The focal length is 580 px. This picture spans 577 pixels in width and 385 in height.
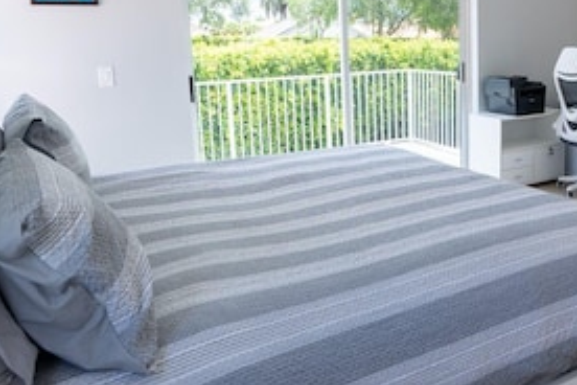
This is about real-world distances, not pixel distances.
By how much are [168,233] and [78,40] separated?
1964mm

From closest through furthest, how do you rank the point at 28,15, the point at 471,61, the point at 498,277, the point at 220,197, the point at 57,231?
the point at 57,231 → the point at 498,277 → the point at 220,197 → the point at 28,15 → the point at 471,61

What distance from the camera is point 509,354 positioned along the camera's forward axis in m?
1.49

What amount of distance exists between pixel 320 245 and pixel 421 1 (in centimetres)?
360

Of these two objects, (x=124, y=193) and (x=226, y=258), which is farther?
(x=124, y=193)

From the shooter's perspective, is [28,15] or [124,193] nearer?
[124,193]

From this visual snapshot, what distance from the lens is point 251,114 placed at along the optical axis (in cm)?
498

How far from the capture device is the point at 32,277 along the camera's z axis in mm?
1288

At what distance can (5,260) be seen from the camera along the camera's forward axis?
1.30m

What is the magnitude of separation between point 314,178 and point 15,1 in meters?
2.00

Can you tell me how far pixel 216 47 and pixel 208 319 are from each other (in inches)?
140

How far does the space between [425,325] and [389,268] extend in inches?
8.5

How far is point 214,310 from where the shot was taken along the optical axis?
4.85 ft

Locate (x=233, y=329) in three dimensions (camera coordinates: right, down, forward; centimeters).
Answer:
(-10, 30, 141)

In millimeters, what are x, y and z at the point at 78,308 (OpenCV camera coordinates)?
(-391, 221, 1313)

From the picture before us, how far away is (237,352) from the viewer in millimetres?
1355

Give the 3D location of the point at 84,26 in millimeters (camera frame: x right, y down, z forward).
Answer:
(-1099, -956, 3571)

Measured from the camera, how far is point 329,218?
6.88 feet

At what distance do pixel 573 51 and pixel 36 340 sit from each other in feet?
12.5

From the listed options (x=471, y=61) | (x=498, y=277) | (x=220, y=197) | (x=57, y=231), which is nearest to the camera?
(x=57, y=231)

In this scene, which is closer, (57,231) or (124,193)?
(57,231)

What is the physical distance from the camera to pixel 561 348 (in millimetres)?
1536

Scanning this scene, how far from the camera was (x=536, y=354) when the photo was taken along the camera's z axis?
1510 mm
